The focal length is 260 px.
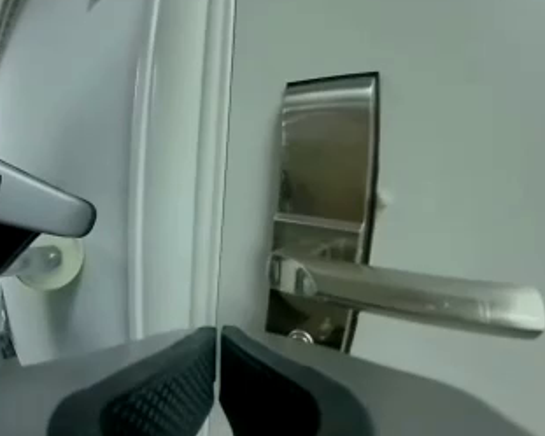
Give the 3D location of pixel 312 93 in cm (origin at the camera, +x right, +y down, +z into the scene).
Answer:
(3.1, -8.9, 18.2)

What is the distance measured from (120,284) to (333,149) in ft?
1.104

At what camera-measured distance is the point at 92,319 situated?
0.400m

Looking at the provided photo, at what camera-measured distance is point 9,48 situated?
1050 mm

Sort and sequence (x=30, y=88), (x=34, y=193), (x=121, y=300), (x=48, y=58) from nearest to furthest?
(x=34, y=193)
(x=121, y=300)
(x=48, y=58)
(x=30, y=88)

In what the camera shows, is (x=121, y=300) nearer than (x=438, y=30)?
No

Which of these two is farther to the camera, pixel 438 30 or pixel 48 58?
pixel 48 58

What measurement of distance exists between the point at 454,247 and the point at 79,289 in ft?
1.838

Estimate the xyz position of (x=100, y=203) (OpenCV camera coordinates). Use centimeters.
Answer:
(-26.3, -1.9, 35.3)

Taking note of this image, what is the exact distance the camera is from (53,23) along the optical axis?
0.513 meters

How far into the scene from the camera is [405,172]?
16.6 centimetres

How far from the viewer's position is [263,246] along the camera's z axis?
0.728ft

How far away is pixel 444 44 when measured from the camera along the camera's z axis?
0.469ft

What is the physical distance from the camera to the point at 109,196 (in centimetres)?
33.8

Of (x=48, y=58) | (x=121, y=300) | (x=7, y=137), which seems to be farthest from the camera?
(x=7, y=137)

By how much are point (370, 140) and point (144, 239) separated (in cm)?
23.4

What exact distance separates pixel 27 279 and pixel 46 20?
36.12 inches

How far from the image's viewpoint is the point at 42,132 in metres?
0.524

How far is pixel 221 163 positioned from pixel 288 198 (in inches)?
3.10

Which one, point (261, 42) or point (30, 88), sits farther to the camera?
point (30, 88)

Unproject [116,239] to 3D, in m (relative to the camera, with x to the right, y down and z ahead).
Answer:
(-0.218, 0.033, 0.332)

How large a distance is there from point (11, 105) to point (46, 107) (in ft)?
2.740

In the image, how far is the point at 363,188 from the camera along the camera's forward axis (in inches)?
6.66
